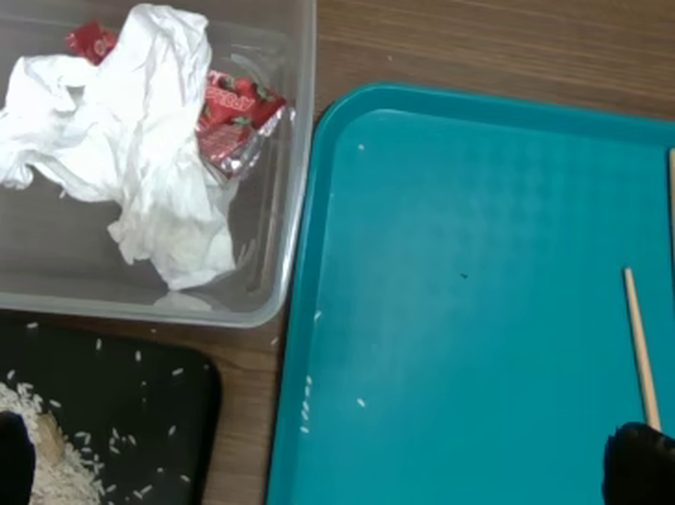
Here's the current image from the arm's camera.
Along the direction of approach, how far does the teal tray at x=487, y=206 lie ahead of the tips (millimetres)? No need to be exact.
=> 300 millimetres
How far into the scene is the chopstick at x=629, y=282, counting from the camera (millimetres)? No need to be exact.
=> 404 millimetres
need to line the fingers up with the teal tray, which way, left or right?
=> Right
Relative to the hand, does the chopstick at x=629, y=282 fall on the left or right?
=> Right
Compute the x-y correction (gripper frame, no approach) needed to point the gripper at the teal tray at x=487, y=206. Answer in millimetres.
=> Right: 111 millimetres, then down: 88 millimetres
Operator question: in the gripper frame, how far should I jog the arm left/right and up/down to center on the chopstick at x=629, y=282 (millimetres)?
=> Right: 208 millimetres, then down: 134 millimetres
